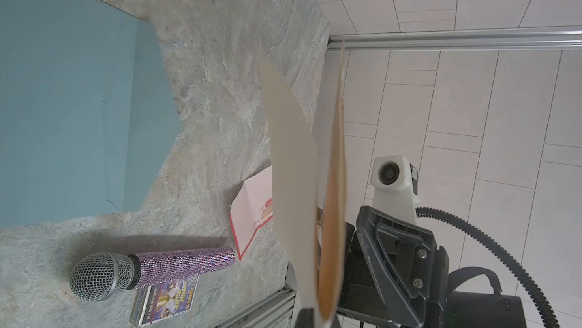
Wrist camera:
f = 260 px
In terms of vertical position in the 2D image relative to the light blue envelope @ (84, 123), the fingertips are further down.
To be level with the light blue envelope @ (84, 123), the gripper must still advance 211 mm.
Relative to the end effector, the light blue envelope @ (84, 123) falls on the left.
